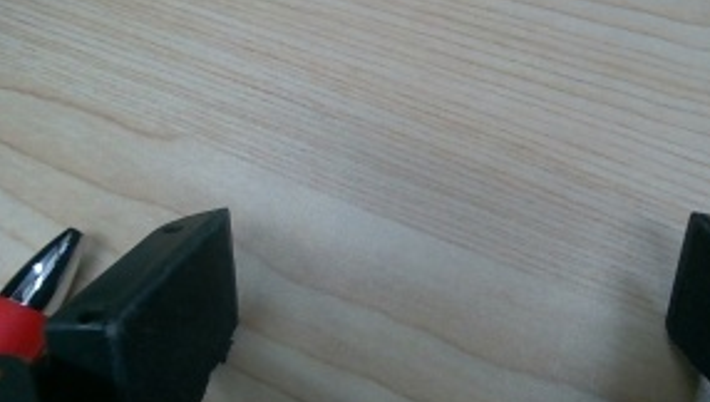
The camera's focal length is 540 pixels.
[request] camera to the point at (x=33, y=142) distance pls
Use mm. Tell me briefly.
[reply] Roughly 127 millimeters from the viewpoint.
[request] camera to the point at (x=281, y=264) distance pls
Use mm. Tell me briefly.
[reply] Roughly 107 millimeters from the viewpoint.
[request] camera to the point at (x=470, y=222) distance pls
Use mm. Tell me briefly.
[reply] Roughly 108 millimeters from the viewpoint.
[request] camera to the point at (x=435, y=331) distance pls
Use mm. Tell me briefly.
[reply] Roughly 97 millimeters from the viewpoint.
